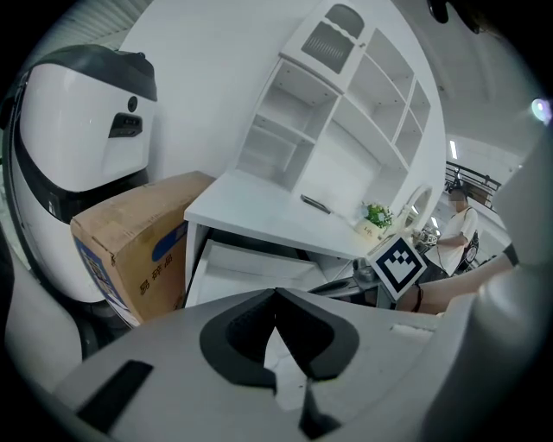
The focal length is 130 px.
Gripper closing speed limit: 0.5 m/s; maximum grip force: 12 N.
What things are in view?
White desk with shelves, cardboard box, potted plant, pen-like object, black-and-white marker, person, white machine
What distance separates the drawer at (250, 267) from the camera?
35 centimeters
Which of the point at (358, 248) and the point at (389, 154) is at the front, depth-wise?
The point at (358, 248)
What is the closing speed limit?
0.5 m/s
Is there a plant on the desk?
Yes, a small green plant sits on the desk.
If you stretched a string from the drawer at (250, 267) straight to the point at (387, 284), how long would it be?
31 centimeters
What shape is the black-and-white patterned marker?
The marker is square.
